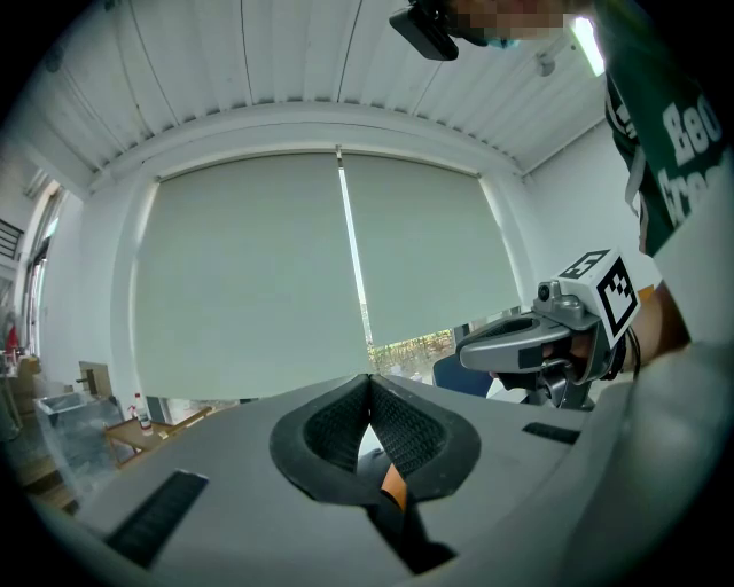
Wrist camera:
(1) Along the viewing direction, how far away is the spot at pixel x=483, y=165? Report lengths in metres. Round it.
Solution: 1.9
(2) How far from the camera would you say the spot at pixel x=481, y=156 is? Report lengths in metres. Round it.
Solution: 1.8
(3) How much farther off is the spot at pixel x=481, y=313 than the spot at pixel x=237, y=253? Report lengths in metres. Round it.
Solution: 0.5
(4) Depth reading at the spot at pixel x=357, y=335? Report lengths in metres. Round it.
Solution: 1.2
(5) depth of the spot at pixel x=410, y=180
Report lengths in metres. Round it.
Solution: 1.6
